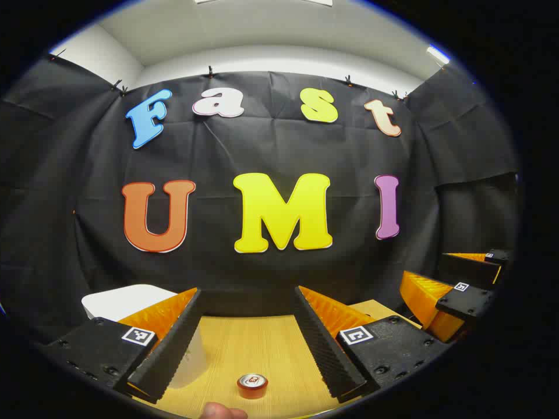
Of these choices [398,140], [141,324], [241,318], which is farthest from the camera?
[398,140]

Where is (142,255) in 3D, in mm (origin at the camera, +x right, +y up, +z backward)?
(-452, -176, -479)

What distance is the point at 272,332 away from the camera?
0.418 m

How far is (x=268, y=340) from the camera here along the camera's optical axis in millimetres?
378

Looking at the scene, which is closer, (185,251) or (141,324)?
(141,324)

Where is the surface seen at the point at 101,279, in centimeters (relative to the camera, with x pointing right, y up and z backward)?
(-65.0, -29.7, -40.2)

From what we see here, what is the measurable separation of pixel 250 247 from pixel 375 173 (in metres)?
0.524

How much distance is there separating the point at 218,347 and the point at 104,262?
0.532 m

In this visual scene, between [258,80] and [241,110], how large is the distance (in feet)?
0.557

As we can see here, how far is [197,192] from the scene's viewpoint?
1.725 ft

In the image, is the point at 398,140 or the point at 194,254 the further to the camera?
the point at 398,140

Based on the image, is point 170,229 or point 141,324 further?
point 170,229

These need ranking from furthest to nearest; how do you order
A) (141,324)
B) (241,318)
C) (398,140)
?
(398,140) → (241,318) → (141,324)

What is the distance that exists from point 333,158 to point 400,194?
327 mm

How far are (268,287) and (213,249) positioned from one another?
0.714ft

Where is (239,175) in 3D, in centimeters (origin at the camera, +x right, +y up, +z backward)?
(-11.3, 11.3, -52.0)

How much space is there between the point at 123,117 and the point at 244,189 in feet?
2.093

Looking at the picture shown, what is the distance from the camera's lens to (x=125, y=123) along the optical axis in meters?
0.474

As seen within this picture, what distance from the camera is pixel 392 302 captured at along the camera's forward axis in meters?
0.584

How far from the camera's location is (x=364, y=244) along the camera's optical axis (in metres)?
0.599

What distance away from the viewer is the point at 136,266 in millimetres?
472

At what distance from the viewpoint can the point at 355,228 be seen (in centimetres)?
59.3

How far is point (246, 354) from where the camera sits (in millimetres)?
309
